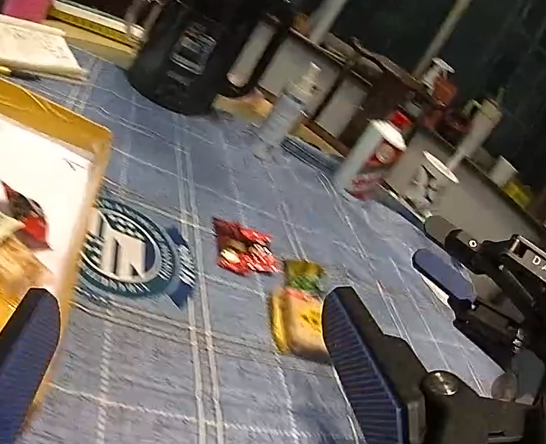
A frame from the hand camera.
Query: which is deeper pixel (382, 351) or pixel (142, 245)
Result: pixel (142, 245)
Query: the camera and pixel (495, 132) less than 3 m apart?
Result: yes
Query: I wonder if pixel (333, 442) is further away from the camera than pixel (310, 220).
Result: no
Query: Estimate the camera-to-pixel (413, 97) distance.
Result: 1.732 m
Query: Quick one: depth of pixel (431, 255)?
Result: 0.326 m
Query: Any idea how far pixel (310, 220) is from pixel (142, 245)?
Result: 0.310 m
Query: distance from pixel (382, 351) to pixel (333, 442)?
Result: 0.297 m
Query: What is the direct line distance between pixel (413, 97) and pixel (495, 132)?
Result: 0.451 m
